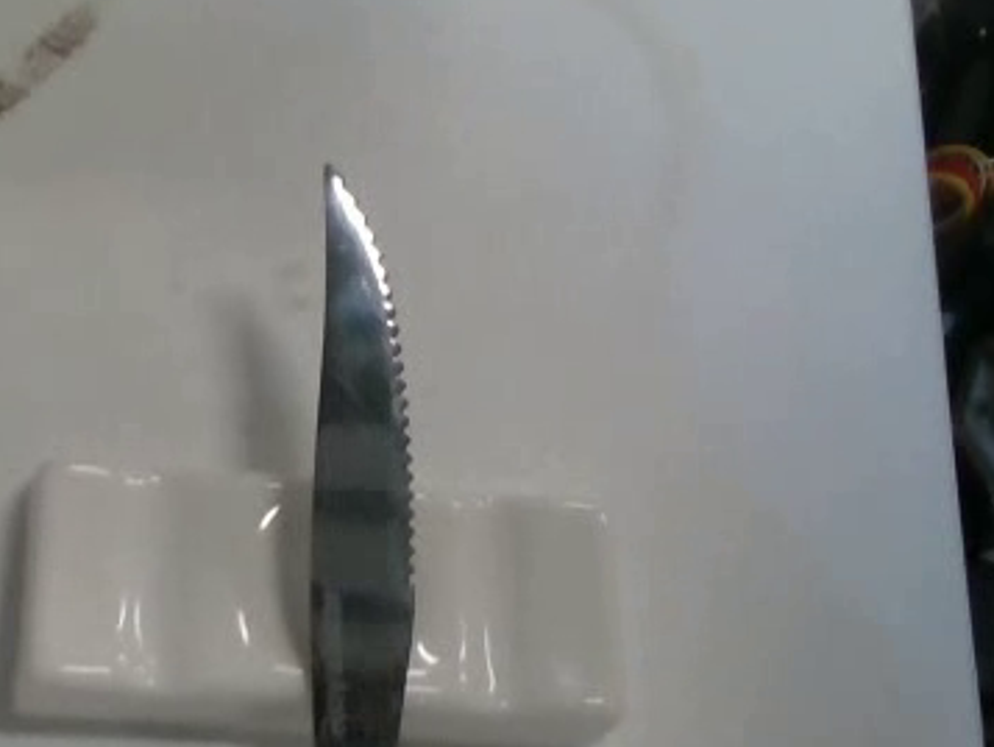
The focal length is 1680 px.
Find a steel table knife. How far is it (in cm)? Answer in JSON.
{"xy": [360, 508], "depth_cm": 27.8}
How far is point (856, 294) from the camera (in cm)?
33.3
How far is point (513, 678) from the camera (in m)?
0.28
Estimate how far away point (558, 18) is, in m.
0.34
